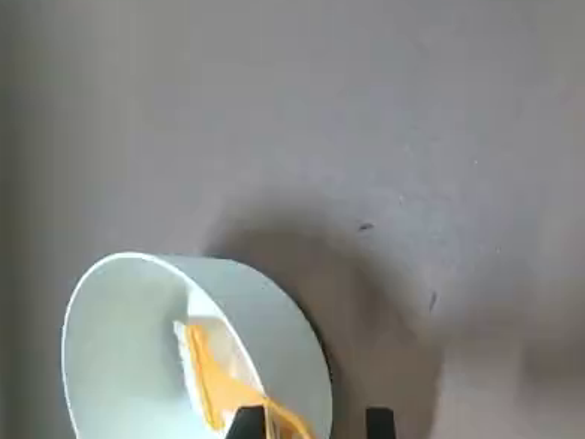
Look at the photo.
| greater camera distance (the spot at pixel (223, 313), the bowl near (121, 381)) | The bowl near (121, 381). |
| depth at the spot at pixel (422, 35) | 17.0 centimeters. |
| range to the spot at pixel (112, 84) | 26.9 centimeters. |
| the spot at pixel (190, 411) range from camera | 25.3 centimeters. |
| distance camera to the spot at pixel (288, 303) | 20.8 centimeters. |
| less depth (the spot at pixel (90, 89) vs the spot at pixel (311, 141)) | The spot at pixel (311, 141). |
